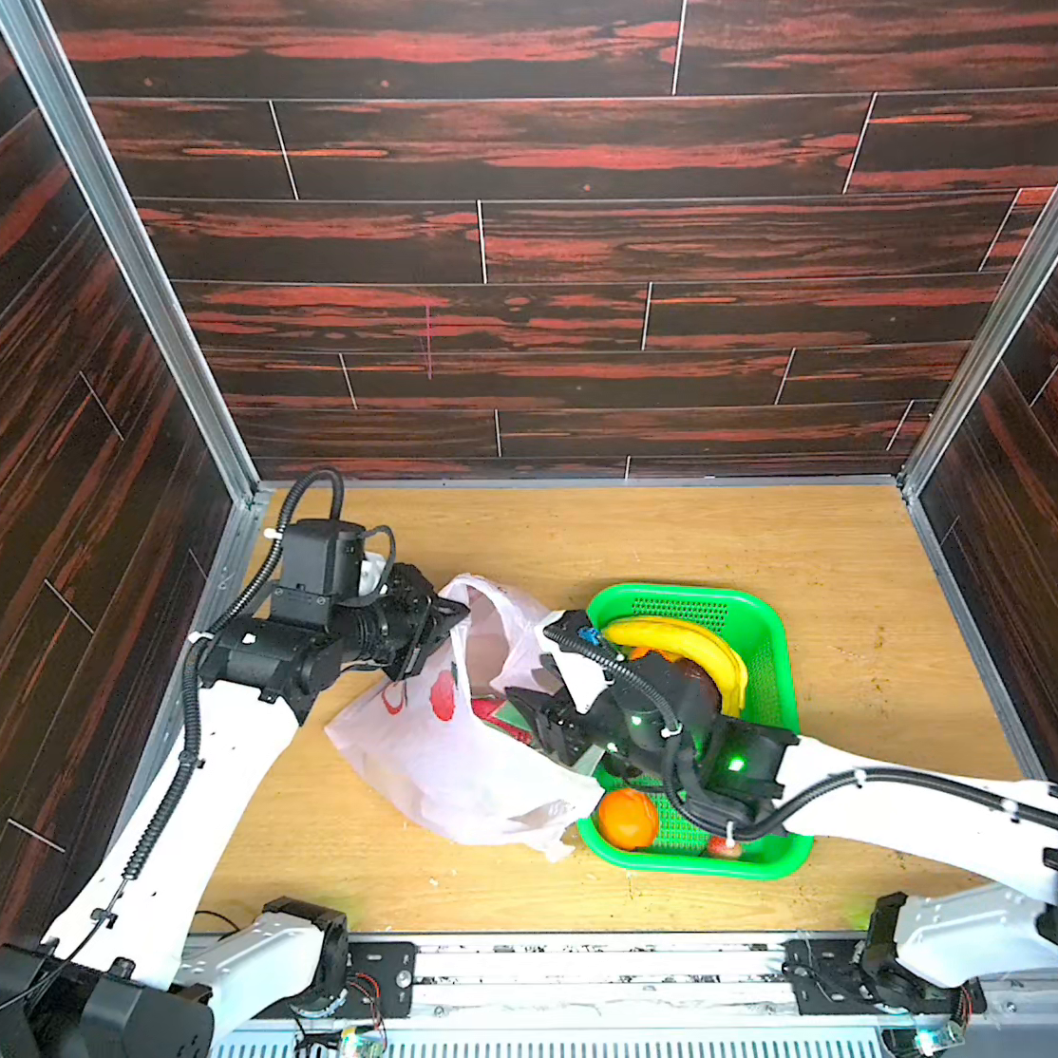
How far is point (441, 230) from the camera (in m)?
0.890
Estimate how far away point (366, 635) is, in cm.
61.1
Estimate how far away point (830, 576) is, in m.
1.101
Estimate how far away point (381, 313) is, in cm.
97.9
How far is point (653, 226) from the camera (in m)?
0.884
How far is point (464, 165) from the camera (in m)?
0.819
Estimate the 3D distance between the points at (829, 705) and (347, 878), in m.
0.665
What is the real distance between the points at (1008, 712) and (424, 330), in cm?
100.7
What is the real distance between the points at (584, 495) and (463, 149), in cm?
59.2
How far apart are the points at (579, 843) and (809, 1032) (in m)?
0.302
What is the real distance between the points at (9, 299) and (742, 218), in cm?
83.8
